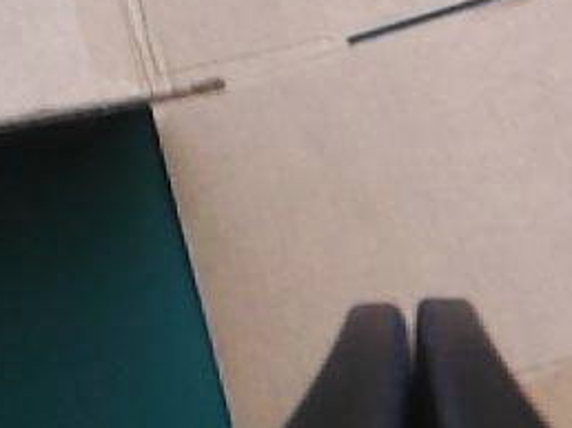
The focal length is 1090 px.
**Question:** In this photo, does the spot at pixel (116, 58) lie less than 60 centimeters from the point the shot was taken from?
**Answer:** yes

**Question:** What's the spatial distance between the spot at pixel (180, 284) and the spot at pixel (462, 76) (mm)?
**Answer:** 96 millimeters

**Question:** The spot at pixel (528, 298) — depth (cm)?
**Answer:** 29.3 centimeters

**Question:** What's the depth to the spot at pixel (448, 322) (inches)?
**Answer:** 4.3 inches

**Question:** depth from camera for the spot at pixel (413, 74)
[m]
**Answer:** 0.304 meters

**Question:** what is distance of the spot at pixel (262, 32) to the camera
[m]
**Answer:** 0.311 meters

